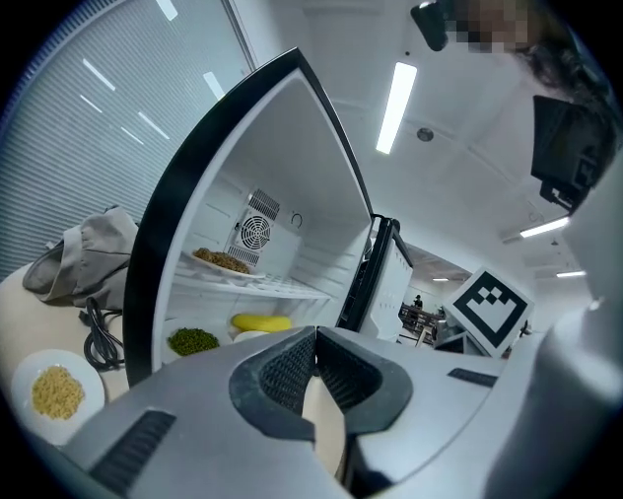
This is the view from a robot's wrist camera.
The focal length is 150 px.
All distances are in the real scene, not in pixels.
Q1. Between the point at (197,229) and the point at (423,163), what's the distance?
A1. 3288 millimeters

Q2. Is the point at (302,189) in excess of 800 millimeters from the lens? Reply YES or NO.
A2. NO

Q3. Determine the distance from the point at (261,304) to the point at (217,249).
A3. Around 213 millimeters, point to point.

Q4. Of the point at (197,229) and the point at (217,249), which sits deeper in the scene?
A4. The more distant is the point at (217,249).

